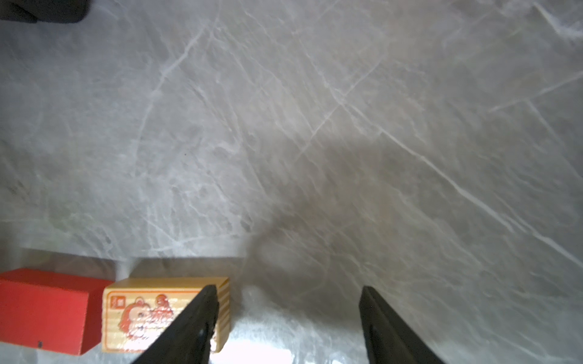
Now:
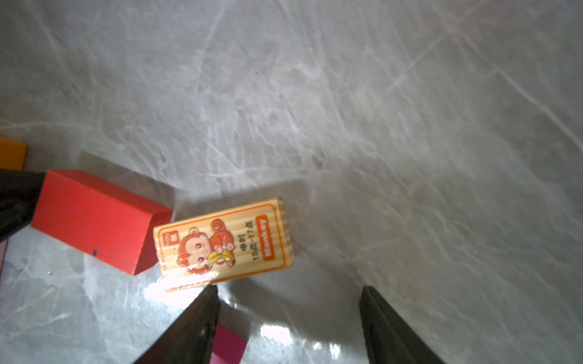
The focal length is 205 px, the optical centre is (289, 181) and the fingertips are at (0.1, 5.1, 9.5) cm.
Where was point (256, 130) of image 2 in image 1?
[190, 204]
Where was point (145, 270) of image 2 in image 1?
[93, 347]
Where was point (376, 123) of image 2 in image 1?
[291, 186]
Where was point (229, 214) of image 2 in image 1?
[174, 292]
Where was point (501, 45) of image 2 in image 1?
[381, 110]
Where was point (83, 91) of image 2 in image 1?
[29, 187]
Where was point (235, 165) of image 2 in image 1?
[174, 238]
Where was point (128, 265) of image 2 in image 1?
[74, 347]
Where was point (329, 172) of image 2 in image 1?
[256, 233]
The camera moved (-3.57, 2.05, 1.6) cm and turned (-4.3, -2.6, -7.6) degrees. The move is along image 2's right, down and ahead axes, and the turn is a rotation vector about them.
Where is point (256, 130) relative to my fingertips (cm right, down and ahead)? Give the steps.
Match in image 1: (190, 204)
Lens distortion: small
With the camera's turn undone = (190, 204) rotated by (4.3, 2.6, 7.6) degrees = (200, 176)
Disparity in x = 200 − 256 = -56 px
Pixels from centre = 200 − 289 = -89 px
Depth = (focal length × move right − pixels from centre × move ahead) / disparity = (205 × (-3.57) − (-89) × 1.6) / (-56) = (-731.85 − (-142.4)) / (-56) = -589.45 / (-56) = 10.5 cm
Right of the camera ≈ -1.7 cm
Down from the camera ≈ -2.4 cm
Offset = (right, down, depth) − fingertips = (-1.7, -2.4, 10.5) − (0.1, 5.1, 9.5) = (-1.8, -7.5, 1.0) cm
Is that point where the fingertips would close? no
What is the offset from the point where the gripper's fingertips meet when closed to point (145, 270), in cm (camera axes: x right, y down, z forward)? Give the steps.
Match in image 1: (93, 347)
Lens distortion: small
With the camera's turn undone = (93, 347) rotated by (4.3, 2.6, 7.6) degrees = (102, 293)
Disparity in x = 102 − 145 = -43 px
Pixels from centre = 102 − 289 = -187 px
Depth = (focal length × move right − pixels from centre × move ahead) / disparity = (205 × (-3.57) − (-187) × 1.6) / (-43) = (-731.85 − (-299.2)) / (-43) = -432.65 / (-43) = 10.1 cm
Right of the camera ≈ -7.1 cm
Down from the camera ≈ 4.1 cm
Offset = (right, down, depth) − fingertips = (-7.1, 4.1, 10.1) − (0.1, 5.1, 9.5) = (-7.2, -1.0, 0.6) cm
Is that point where the fingertips would close? no
